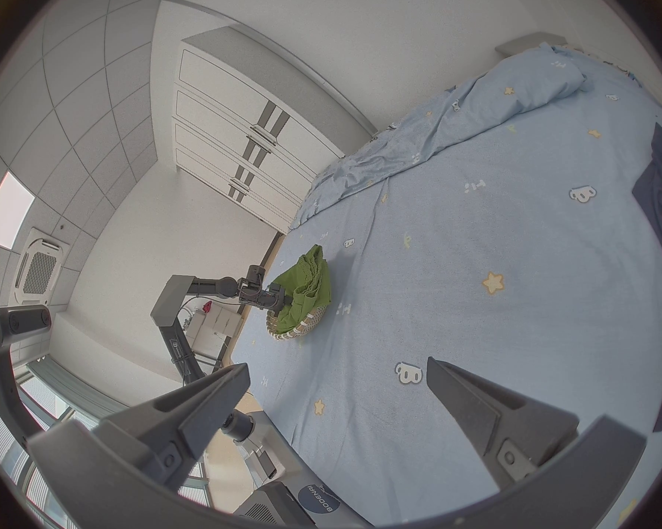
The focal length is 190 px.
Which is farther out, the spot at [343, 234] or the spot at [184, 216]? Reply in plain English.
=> I think the spot at [184, 216].
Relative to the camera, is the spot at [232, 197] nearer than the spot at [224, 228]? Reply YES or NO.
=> YES
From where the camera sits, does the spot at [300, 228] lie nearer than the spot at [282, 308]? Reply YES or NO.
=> NO
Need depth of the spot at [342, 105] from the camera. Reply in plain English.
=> I'd say 134 cm.
